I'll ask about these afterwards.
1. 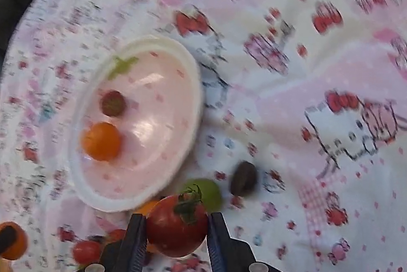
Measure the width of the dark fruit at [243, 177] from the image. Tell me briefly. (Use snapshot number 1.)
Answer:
Edge to edge, the dark fruit at [243, 177] spans 2.1 centimeters.
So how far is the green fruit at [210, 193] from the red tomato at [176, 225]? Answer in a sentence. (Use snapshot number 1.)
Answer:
Taking depth into account, the green fruit at [210, 193] and the red tomato at [176, 225] are 8.5 centimeters apart.
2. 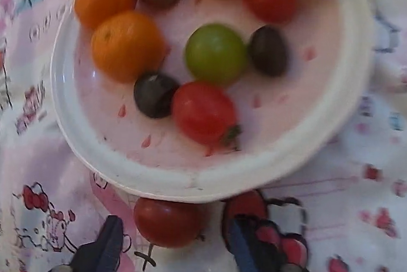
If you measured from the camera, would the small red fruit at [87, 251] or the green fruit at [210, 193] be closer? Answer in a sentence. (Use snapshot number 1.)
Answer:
Comparing the small red fruit at [87, 251] with the green fruit at [210, 193], the nearer to the camera is the green fruit.
